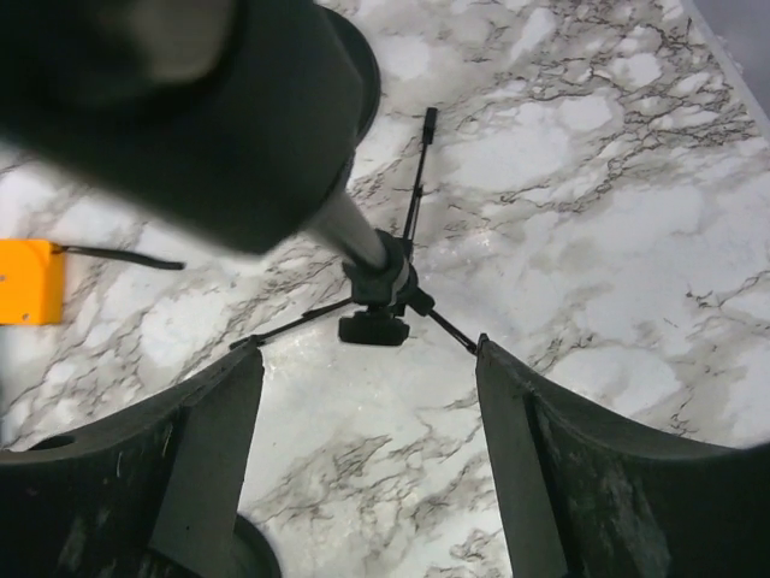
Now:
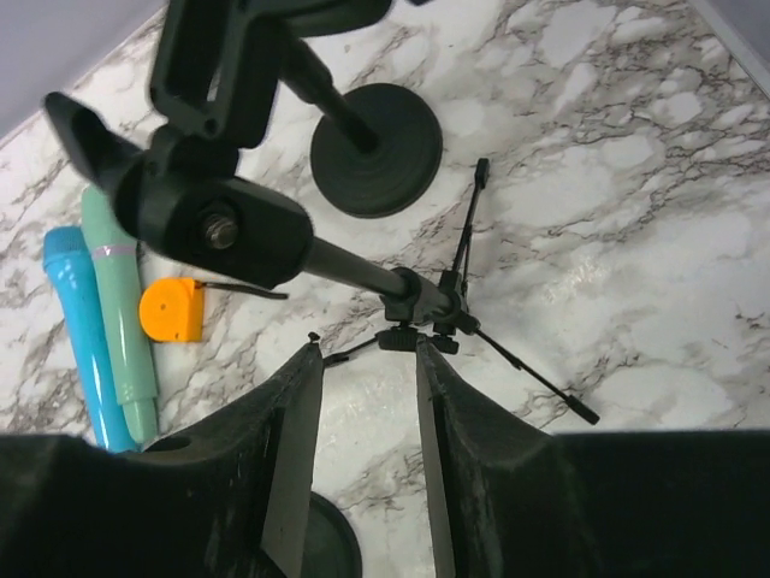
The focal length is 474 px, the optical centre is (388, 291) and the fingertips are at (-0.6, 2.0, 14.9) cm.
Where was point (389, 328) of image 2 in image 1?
[352, 313]
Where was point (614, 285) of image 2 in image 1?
[568, 260]
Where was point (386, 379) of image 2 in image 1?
[312, 368]
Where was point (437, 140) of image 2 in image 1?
[375, 82]
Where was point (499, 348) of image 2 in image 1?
[452, 330]
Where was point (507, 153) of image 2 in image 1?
[456, 104]
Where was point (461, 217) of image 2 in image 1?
[404, 176]
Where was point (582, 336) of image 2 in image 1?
[535, 315]
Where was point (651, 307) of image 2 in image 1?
[605, 284]
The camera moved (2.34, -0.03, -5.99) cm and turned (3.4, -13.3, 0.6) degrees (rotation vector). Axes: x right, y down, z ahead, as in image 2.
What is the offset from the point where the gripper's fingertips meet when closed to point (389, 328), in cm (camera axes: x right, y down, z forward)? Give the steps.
Match in image 1: (352, 313)
Lens distortion: small
With the camera's turn undone = (352, 313) rotated by (-3.4, 13.3, -0.6) degrees = (463, 342)
Disparity in x = 463 - 389 = 74 px
Pixels from centre = 463 - 388 = 75 px
Depth = (focal length * move right - pixels from centre * move ahead) / disparity = (474 * 2.34 - 75 * (-5.99)) / 74 = (1109.16 - (-449.25)) / 74 = 1558.41 / 74 = 21.1 cm
Right of the camera = (x - centre x) * depth / focal length = (389 - 388) * 21.1 / 474 = 0.0 cm
Down from the camera = (y - centre y) * depth / focal length = (328 - 291) * 21.1 / 474 = 1.6 cm
Offset = (right, down, depth) - fingertips = (0.0, 1.6, 21.1) - (-0.6, 2.0, 14.9) = (0.6, -0.4, 6.2) cm
Between the fingers? no
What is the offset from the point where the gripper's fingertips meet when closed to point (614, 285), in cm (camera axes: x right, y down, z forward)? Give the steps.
Match in image 1: (568, 260)
Lens distortion: small
With the camera's turn undone = (568, 260) rotated by (-3.4, 13.3, -0.6) degrees = (708, 283)
Disparity in x = 708 - 614 = 94 px
Pixels from centre = 708 - 388 = 320 px
Depth = (focal length * move right - pixels from centre * move ahead) / disparity = (474 * 2.34 - 320 * (-5.99)) / 94 = (1109.16 - (-1916.8)) / 94 = 3025.96 / 94 = 32.2 cm
Right of the camera = (x - centre x) * depth / focal length = (614 - 388) * 32.2 / 474 = 15.4 cm
Down from the camera = (y - centre y) * depth / focal length = (285 - 291) * 32.2 / 474 = -0.4 cm
Offset = (right, down, depth) - fingertips = (15.4, -0.4, 32.2) - (-0.6, 2.0, 14.9) = (16.0, -2.4, 17.3) cm
Between the fingers? no
